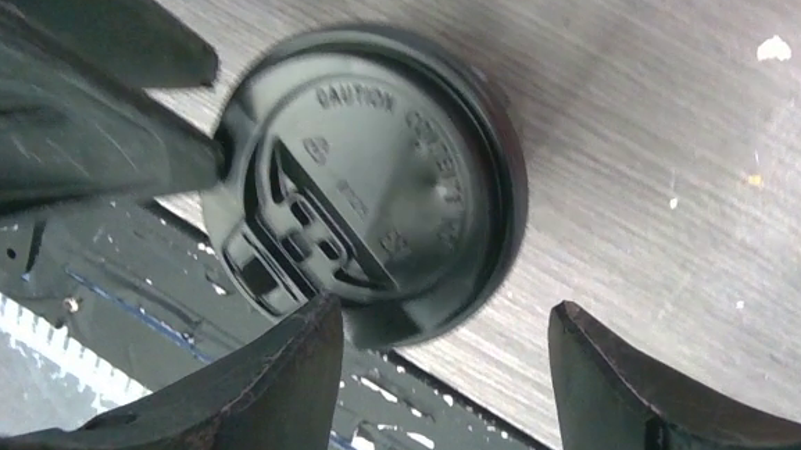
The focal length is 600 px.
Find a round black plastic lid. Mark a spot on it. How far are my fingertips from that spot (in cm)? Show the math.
Where the fingertips would meet: pixel (444, 312), depth ≈ 14.9 cm
Round black plastic lid: pixel (367, 204), depth ≈ 15.0 cm
Forward = object depth - fingertip depth = 15.0 - 14.9 = 0.1 cm
Right of the fingertips ≈ -1.9 cm
Down from the fingertips ≈ -2.7 cm
Distance = sqrt(forward^2 + right^2 + down^2) = sqrt(0.1^2 + (-1.9)^2 + (-2.7)^2) = 3.3 cm
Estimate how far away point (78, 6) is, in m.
0.166
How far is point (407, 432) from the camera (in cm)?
30.3
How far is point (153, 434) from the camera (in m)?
0.067
